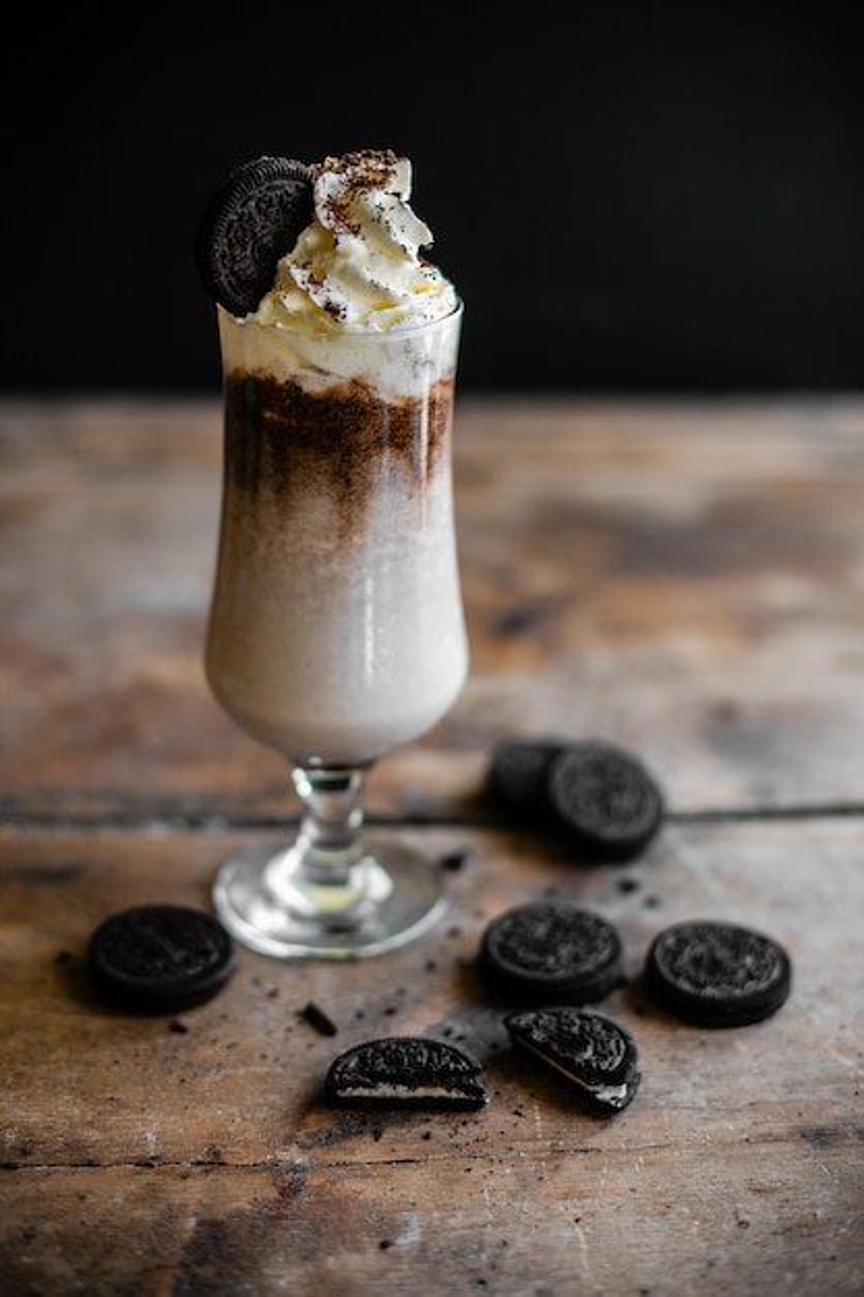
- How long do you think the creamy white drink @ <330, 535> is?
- 23.2 centimeters
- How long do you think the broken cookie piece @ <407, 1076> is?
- 4.2 centimeters
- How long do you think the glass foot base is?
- 7.2 centimeters
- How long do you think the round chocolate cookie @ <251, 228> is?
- 4.4 centimeters
